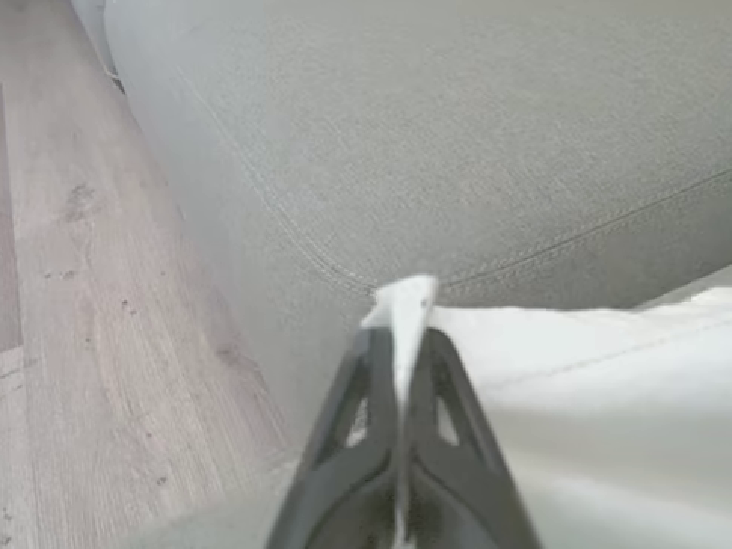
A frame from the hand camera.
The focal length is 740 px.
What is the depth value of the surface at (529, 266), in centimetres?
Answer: 43.0
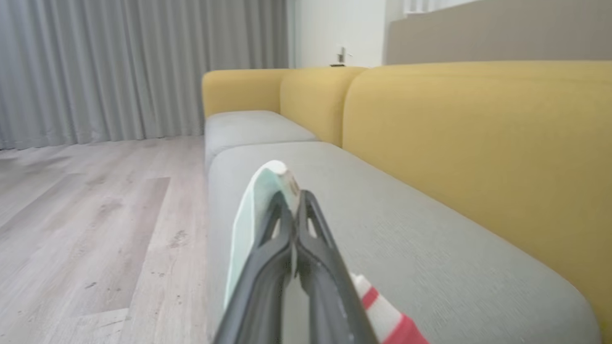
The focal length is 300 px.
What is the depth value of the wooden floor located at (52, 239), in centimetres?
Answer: 118.0
